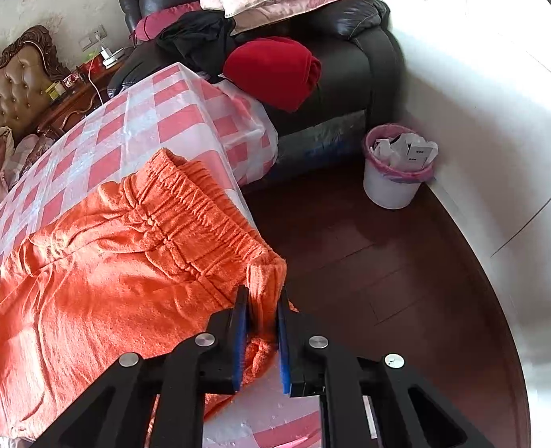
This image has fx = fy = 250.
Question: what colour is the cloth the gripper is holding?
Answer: bright orange

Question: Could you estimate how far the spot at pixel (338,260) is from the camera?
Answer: About 76.8 cm

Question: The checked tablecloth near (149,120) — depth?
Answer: About 28.3 cm

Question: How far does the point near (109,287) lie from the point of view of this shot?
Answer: About 15.4 cm

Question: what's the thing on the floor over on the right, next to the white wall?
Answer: a small trash bin

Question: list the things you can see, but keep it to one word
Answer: clutter

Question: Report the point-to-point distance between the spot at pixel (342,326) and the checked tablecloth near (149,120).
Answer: About 69.4 cm

